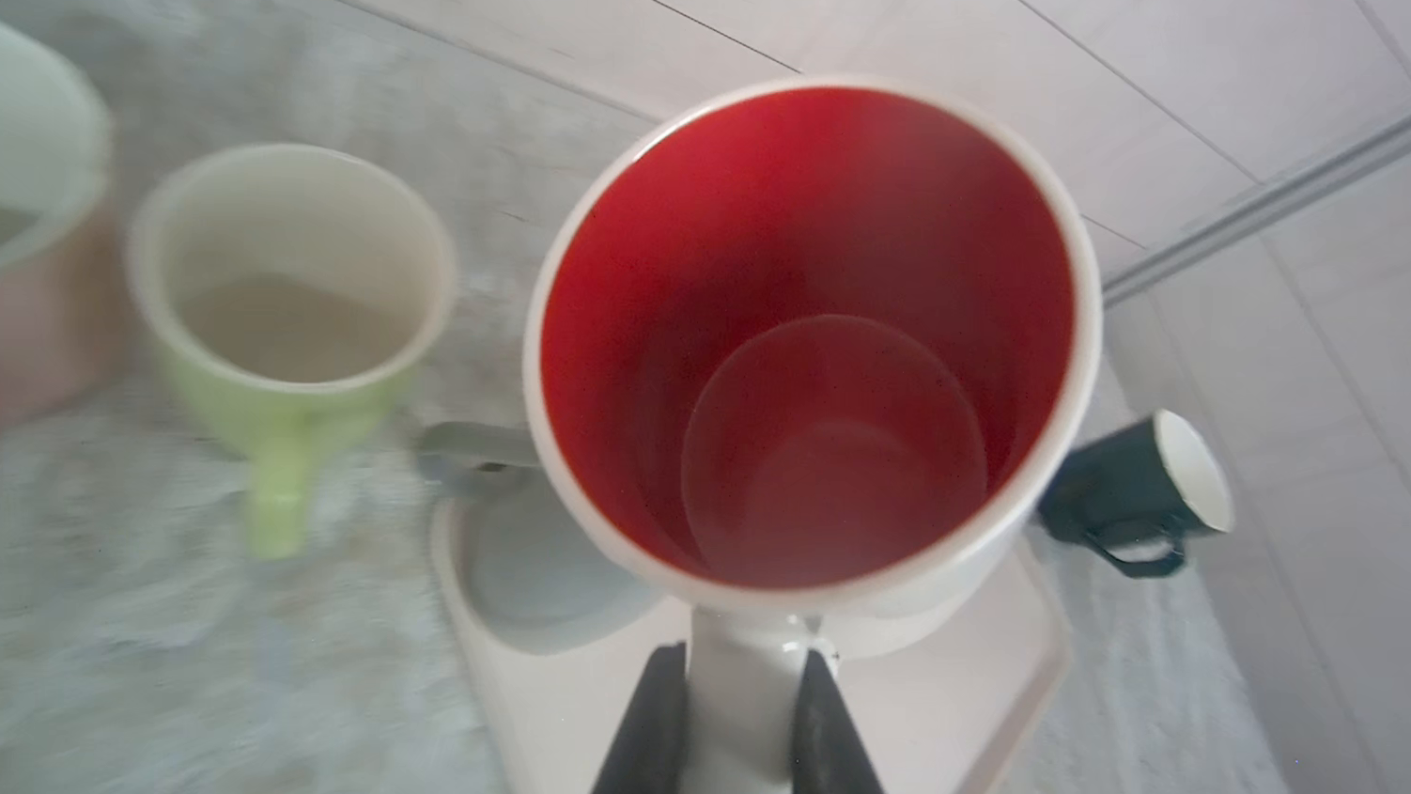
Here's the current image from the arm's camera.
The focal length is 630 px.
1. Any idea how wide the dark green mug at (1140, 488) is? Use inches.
Approximately 4.6 inches
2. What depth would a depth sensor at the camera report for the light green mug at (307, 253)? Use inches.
Approximately 9.6 inches
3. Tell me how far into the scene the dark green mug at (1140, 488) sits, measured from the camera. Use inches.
Approximately 17.9 inches
